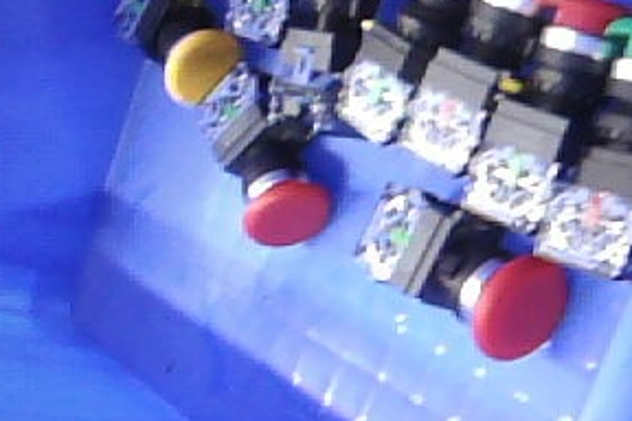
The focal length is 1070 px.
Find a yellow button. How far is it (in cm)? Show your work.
Pixel: (200, 62)
Edge pixels: (169, 92), (227, 34)
Size in pixels = sqrt((227 - 169)^2 + (92 - 34)^2) = 82 px
Physical size: about 3.6 cm
Depth = focal length * physical size / size in pixels = 1070 * 3.6 / 82 = 47.0 cm
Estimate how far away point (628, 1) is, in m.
0.34
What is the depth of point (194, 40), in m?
0.48
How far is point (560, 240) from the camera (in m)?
0.33
